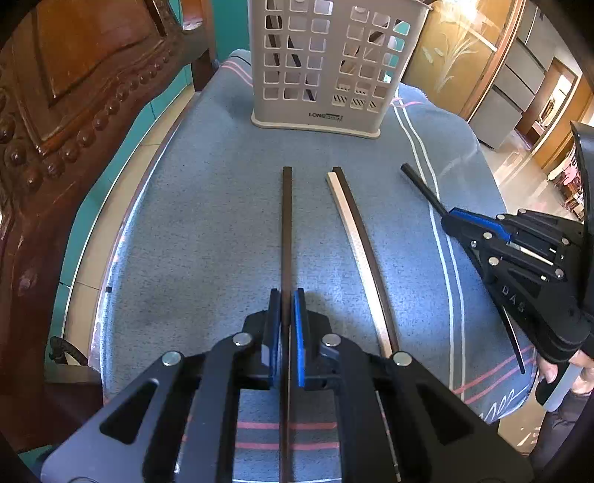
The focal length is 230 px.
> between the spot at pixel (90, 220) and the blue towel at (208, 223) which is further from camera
the spot at pixel (90, 220)
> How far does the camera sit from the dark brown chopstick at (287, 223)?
15.4 cm
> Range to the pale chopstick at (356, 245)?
15.1 cm
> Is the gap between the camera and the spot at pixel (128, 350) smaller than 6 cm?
no
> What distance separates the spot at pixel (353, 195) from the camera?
17.3 cm
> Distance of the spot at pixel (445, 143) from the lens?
21.6 cm
